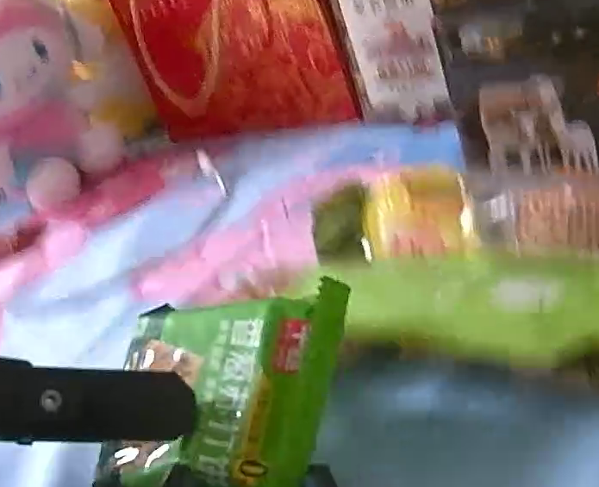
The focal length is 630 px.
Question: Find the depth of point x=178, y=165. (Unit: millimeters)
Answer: 509 millimeters

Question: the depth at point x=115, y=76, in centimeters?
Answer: 59.0 centimeters

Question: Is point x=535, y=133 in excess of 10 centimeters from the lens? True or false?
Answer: true

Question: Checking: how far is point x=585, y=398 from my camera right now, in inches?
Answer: 6.7 inches

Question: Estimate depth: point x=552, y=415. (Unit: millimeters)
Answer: 170 millimeters

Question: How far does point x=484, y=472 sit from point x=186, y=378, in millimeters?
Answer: 88 millimeters

